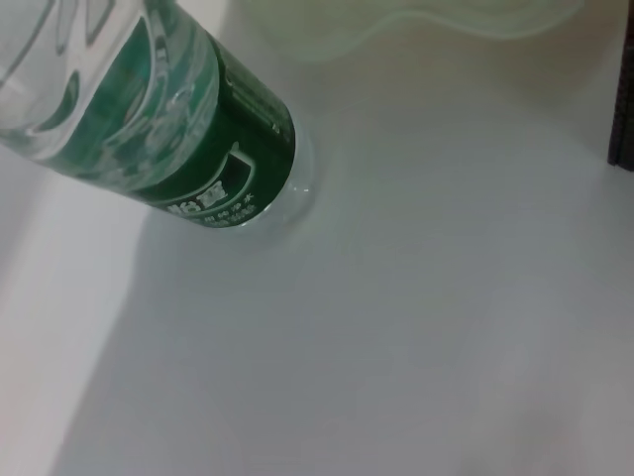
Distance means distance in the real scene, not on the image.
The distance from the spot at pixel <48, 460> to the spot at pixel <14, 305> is 8 centimeters.
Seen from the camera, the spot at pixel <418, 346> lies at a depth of 22 centimeters.
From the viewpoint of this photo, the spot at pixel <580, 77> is 22 centimeters away.
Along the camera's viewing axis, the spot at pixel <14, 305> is 30 centimeters out.
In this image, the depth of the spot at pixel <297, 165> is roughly 23 centimeters.
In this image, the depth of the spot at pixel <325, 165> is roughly 25 centimeters.
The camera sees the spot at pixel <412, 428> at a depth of 22 centimeters.
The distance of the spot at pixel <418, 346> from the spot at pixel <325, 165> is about 8 centimeters.
